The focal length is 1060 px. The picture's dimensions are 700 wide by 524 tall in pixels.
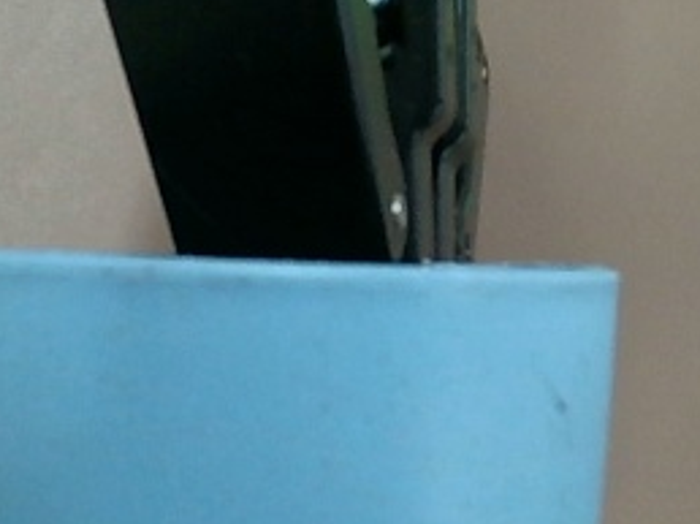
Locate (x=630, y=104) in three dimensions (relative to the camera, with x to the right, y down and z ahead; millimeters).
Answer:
(152, -85, 569)

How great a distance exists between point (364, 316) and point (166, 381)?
17mm

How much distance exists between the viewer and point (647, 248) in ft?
1.80

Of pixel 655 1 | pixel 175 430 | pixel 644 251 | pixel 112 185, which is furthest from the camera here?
pixel 655 1

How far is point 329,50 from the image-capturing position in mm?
114

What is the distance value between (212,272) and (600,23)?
1.738ft

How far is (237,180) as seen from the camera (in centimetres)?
12.8

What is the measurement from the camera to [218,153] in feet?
0.41

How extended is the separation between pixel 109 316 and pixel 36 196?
410 mm

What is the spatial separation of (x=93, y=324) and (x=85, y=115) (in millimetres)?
423

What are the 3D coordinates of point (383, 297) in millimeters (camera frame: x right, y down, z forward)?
(3, 3, 88)

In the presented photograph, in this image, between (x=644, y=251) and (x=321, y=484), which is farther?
(x=644, y=251)

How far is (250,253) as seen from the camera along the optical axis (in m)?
0.13

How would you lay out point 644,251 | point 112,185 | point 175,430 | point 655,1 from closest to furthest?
point 175,430, point 112,185, point 644,251, point 655,1

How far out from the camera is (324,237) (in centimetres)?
13.0

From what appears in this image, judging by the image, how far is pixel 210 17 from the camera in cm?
11.4

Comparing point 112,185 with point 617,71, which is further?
point 617,71

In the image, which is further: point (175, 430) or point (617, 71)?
point (617, 71)

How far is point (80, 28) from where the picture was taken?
500mm

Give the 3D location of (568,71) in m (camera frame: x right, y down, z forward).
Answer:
(0.117, -0.102, 0.564)

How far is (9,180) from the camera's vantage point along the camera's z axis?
0.47m

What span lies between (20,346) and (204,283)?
0.02 meters

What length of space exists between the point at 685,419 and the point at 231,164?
45.5 centimetres
